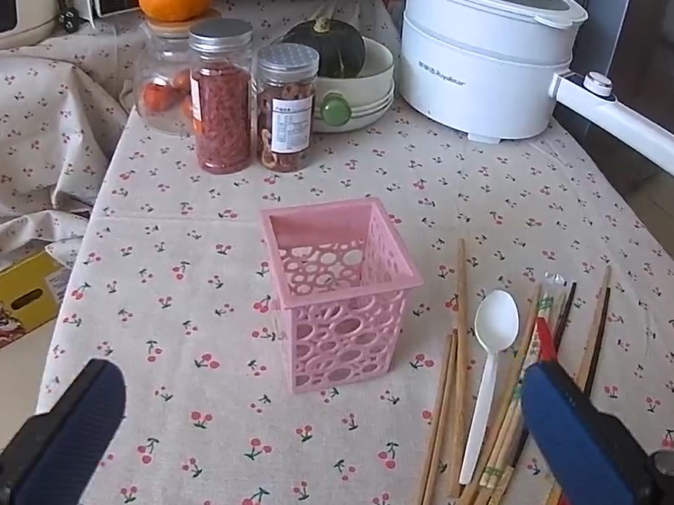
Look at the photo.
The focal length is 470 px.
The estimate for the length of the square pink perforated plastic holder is 11.8 cm.
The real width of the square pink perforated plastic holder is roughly 7.7 cm.
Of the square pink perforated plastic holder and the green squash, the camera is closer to the square pink perforated plastic holder.
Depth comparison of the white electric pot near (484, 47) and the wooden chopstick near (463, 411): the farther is the white electric pot.
